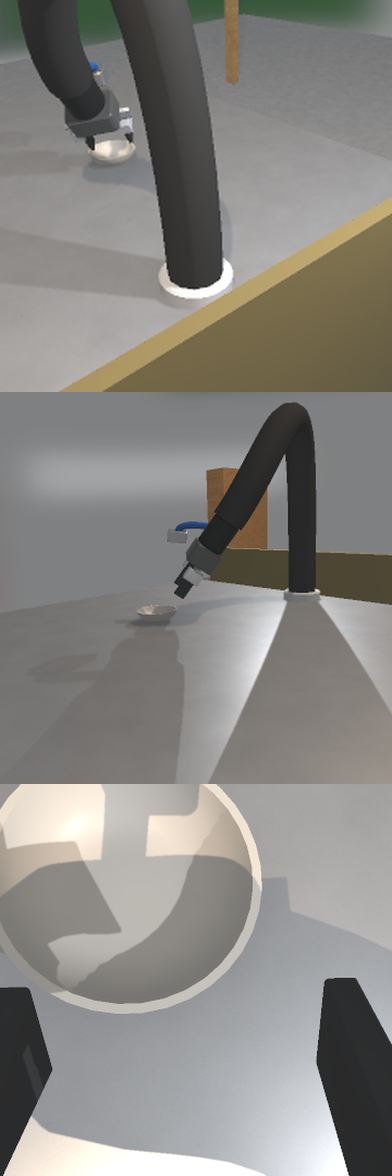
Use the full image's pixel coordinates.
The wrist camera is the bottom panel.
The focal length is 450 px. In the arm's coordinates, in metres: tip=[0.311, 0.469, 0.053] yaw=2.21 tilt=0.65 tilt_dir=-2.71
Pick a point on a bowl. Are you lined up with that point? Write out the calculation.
Bowl: at (121, 890)
Going straight down, the gripper lands at: (171, 1026)
Error right in the picture ≈ -0.017 m
Error up in the picture ≈ 0.049 m
Picture right, in the arm's axes = (cos(yaw), sin(yaw)) = (cos(2.21), sin(2.21)) = (-0.597, 0.803)
Picture up, in the arm's axes = (-sin(yaw), cos(yaw)) = (-0.803, -0.597)
Move = error right · picture right + error up · picture up = -0.017 · (-0.597, 0.803) + 0.049 · (-0.803, -0.597) = (-0.029, -0.043) m
Goal = tip + move = (0.311, 0.469) + (-0.029, -0.043) = (0.282, 0.426) m
Distance to move = √((-0.029)² + (-0.043)²) = 0.052 m
Lined up (within 0.02 m)? 0.052 ≥ 0.02, so no
